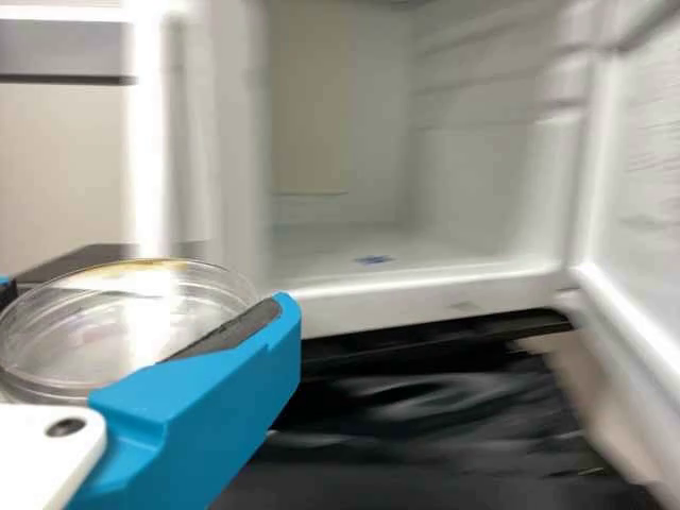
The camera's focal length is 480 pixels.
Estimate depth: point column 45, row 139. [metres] It's 0.93 m away.
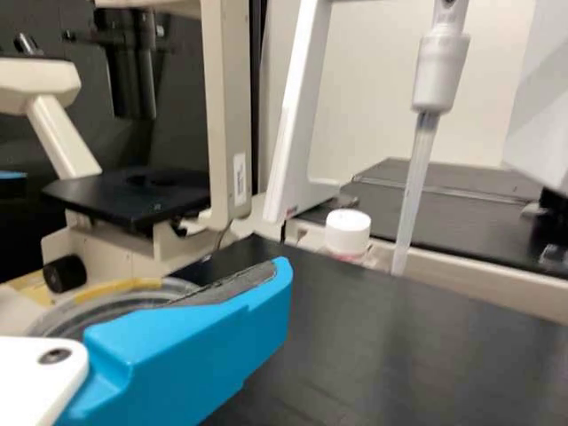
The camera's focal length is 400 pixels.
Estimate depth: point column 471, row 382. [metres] It's 0.20 m away.
